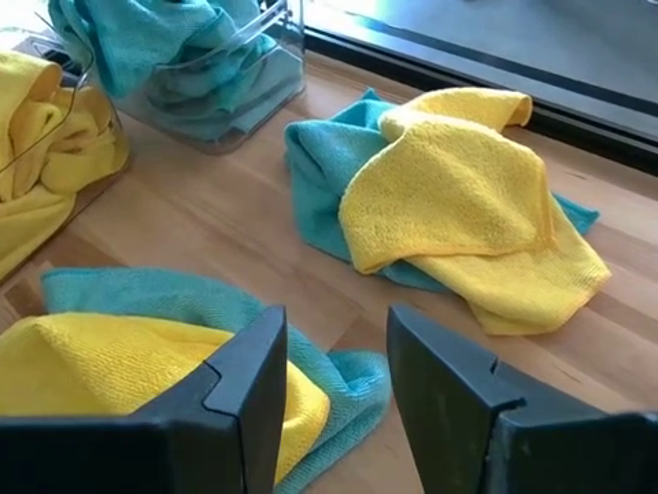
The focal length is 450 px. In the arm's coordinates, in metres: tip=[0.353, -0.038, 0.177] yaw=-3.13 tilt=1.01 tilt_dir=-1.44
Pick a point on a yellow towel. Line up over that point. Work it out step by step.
Yellow towel: at (451, 207)
Going straight down, the gripper lands at: (375, 468)
Gap right in the picture ≈ 0.067 m
Gap up in the picture ≈ 0.149 m
Picture right, in the arm's axes = (cos(yaw), sin(yaw)) = (cos(-3.13), sin(-3.13)) = (-1.000, -0.012)
Picture up, in the arm's axes = (-sin(yaw), cos(yaw)) = (0.012, -1.000)
Move = gap right × picture right + gap up × picture up = 0.067 × (-1.000, -0.012) + 0.149 × (0.012, -1.000) = (-0.065, -0.150) m
New position = tip + move = (0.353, -0.038) + (-0.065, -0.150) = (0.288, -0.188) m
Length of the move = √((-0.065)² + (-0.150)²) = 0.163 m
Already lined up (within 0.02 m)? 0.163 ≥ 0.02, so no
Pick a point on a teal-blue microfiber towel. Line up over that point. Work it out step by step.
Teal-blue microfiber towel: at (147, 292)
Going straight down, the gripper lands at: (375, 468)
Gap right in the picture ≈ -0.152 m
Gap up in the picture ≈ 0.114 m
Picture right, in the arm's axes = (cos(yaw), sin(yaw)) = (cos(-3.13), sin(-3.13)) = (-1.000, -0.012)
Picture up, in the arm's axes = (-sin(yaw), cos(yaw)) = (0.012, -1.000)
Move = gap right × picture right + gap up × picture up = -0.152 × (-1.000, -0.012) + 0.114 × (0.012, -1.000) = (0.153, -0.112) m
New position = tip + move = (0.353, -0.038) + (0.153, -0.112) = (0.506, -0.150) m
Length of the move = √(0.153² + (-0.112)²) = 0.190 m
Already lined up (within 0.02 m)? 0.190 ≥ 0.02, so no
